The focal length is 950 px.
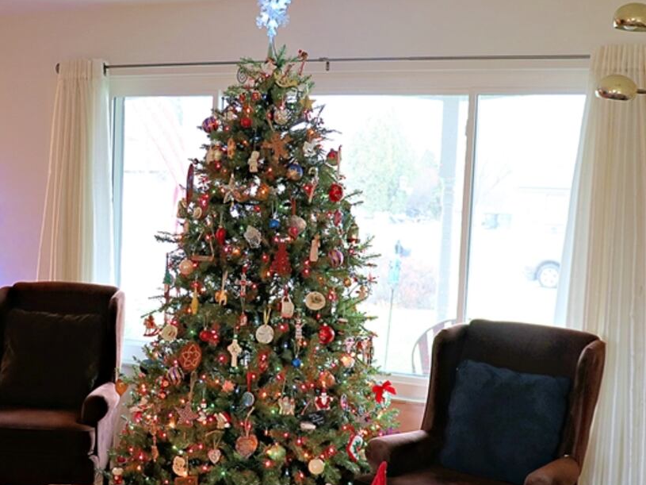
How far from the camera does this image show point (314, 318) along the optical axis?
400 centimetres

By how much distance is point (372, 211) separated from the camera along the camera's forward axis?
5.00 metres

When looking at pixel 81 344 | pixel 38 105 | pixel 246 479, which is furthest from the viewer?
pixel 38 105

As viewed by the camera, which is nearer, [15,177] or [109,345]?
[109,345]

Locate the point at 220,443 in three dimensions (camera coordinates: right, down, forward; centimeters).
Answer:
(-43, 84, 391)

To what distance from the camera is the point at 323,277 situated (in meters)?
3.99

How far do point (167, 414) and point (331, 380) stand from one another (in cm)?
72

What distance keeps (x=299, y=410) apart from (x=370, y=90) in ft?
5.84

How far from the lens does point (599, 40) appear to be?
178 inches

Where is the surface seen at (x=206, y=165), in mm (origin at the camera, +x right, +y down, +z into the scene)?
(-502, -329, 4096)

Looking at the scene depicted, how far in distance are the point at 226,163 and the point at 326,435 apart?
47.8 inches

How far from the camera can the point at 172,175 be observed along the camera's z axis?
5.48 metres

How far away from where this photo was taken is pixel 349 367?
406 cm

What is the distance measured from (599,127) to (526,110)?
1.31 feet

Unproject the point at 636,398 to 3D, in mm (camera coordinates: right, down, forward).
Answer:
(1384, 695, 4366)

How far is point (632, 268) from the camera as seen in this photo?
14.4 ft

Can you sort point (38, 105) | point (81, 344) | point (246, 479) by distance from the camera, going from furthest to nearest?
point (38, 105) → point (81, 344) → point (246, 479)

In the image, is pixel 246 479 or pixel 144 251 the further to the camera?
pixel 144 251

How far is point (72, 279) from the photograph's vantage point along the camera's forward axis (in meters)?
5.41

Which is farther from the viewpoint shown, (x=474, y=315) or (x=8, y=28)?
(x=8, y=28)

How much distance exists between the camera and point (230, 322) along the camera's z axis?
3.95 m

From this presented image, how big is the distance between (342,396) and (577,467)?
3.19ft

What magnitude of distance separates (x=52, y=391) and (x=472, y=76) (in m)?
2.60
